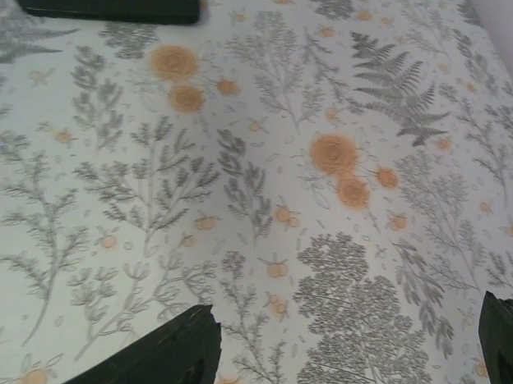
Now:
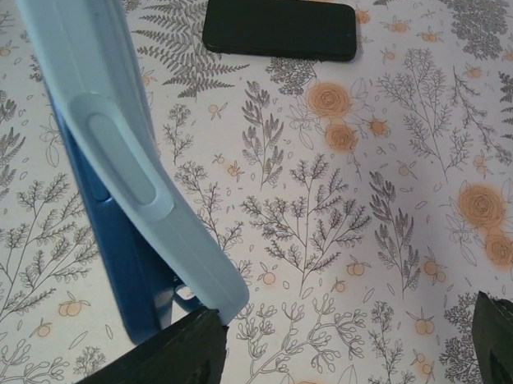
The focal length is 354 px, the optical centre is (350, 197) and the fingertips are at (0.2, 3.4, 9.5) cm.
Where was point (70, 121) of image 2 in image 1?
out of view
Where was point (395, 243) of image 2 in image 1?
[246, 195]
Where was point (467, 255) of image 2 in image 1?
[319, 200]
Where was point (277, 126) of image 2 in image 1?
[114, 91]
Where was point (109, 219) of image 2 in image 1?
out of view
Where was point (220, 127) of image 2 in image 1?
[45, 94]
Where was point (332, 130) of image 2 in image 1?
[177, 92]
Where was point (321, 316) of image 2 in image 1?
[167, 271]
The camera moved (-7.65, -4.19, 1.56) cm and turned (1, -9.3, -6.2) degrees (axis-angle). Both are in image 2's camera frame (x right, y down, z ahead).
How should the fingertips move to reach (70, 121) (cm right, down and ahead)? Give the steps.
Same point in image 1: out of view, so can't triangulate
Depth by eye ~ 6.7 cm
Right of the camera = (x - centre x) * depth / focal length = (70 - 350) * 6.7 / 354 = -5.3 cm
Down from the camera = (y - centre y) * depth / focal length = (121 - 197) * 6.7 / 354 = -1.4 cm
Offset = (right, down, depth) - fingertips = (-5.3, -1.4, 6.7) - (0.2, 3.4, 9.5) = (-5.5, -4.8, -2.8) cm
Between the fingers? no
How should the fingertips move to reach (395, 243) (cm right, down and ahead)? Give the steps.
Same point in image 1: (246, 195)
Lens distortion: small
With the camera's turn undone = (246, 195) rotated by (-1, 9.3, 6.2) degrees = (306, 193)
Shift in x = 306 - 395 = -89 px
Pixels from centre = 306 - 350 = -44 px
Depth = (focal length * move right - pixels from centre * move ahead) / shift = (354 * (-7.65) - (-44) * 1.56) / (-89) = (-2708.1 - (-68.64)) / (-89) = -2639.46 / (-89) = 29.7 cm
Right of the camera = (x - centre x) * depth / focal length = (395 - 350) * 29.7 / 354 = 3.8 cm
Down from the camera = (y - centre y) * depth / focal length = (243 - 197) * 29.7 / 354 = 3.9 cm
Offset = (right, down, depth) - fingertips = (3.8, 3.9, 29.7) - (0.2, 3.4, 9.5) = (3.6, 0.5, 20.2) cm
Between the fingers? no
